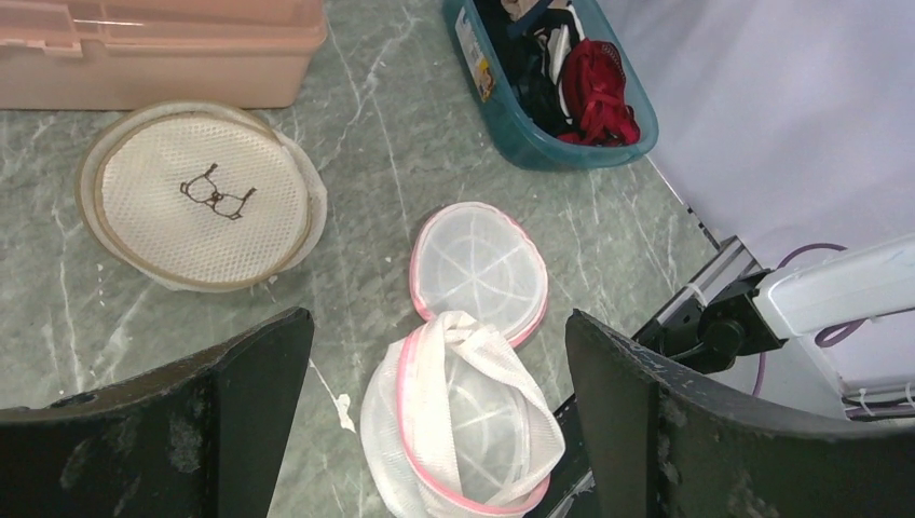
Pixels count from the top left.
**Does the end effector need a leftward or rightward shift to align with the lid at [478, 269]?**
right

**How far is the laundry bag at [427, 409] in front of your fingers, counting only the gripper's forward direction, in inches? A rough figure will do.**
2 inches

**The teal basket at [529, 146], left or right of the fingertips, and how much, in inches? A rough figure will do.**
3 inches to the right

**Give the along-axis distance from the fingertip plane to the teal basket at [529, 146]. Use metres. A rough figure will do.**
0.37 metres

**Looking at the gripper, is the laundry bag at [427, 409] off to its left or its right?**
left

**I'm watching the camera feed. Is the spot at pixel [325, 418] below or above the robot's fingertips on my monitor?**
below

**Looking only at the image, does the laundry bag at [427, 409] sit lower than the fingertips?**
yes

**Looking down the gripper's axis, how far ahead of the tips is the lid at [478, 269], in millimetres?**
233 millimetres

